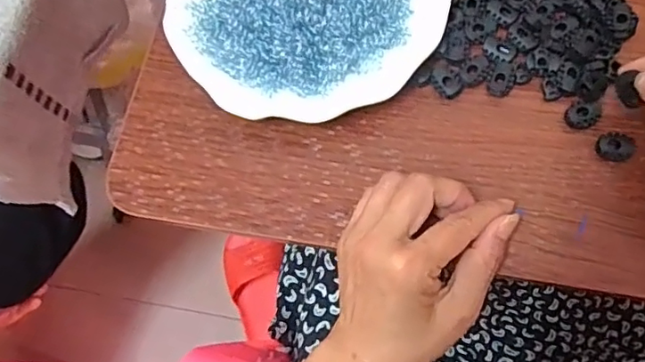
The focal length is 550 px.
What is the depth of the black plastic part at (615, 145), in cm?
34.6
